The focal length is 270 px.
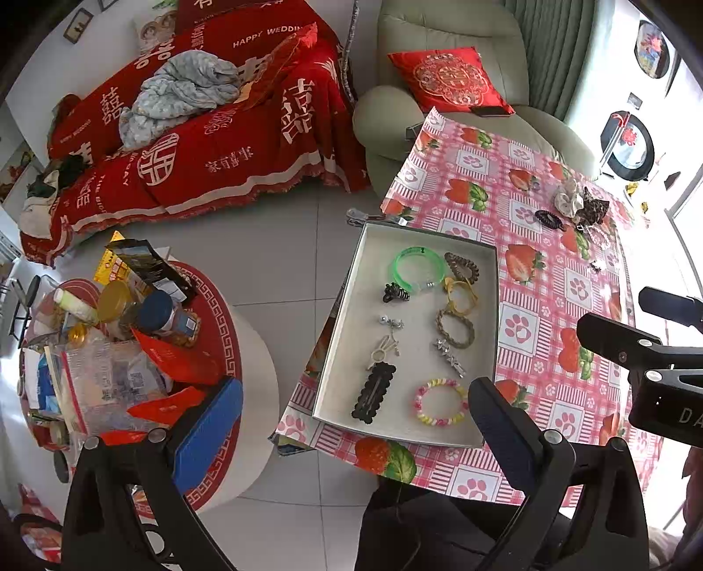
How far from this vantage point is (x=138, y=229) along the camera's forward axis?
122.8 centimetres

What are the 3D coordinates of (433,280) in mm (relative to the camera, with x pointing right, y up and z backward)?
(115, 29, -381)

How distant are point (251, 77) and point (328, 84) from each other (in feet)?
2.147

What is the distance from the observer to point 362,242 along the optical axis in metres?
0.401

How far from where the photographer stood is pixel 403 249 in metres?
0.409

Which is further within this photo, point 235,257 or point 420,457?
point 235,257

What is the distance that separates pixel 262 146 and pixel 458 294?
0.932m

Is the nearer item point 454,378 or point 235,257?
point 454,378

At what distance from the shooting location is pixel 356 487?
725 mm

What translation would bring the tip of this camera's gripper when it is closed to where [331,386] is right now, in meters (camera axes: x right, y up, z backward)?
(-0.029, -0.075, -0.203)

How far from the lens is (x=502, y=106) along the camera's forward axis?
0.777m

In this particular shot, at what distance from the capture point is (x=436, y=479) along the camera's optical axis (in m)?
0.273

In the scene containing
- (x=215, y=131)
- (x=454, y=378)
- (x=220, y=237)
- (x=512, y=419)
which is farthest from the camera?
(x=220, y=237)

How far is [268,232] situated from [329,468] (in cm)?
96.3

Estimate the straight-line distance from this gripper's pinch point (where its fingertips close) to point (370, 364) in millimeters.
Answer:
212

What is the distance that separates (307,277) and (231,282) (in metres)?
0.330

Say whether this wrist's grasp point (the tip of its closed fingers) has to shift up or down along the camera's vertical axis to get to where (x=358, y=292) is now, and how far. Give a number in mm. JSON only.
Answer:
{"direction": "up", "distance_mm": 46}

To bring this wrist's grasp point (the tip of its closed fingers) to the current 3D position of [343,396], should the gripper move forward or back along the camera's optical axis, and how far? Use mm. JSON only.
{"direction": "forward", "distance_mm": 197}

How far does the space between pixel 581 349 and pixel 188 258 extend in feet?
4.714

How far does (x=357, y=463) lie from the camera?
29.1 cm

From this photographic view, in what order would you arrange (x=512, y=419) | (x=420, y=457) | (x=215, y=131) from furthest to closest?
1. (x=215, y=131)
2. (x=420, y=457)
3. (x=512, y=419)

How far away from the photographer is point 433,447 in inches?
11.71

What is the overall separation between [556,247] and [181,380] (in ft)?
2.410

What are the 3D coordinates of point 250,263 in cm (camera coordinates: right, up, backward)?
(-43.6, 15.3, -106.9)

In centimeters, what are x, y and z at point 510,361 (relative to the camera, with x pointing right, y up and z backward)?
(22.0, -8.7, -33.2)

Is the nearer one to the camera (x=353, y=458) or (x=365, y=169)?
(x=353, y=458)

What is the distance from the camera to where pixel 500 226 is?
42.8cm
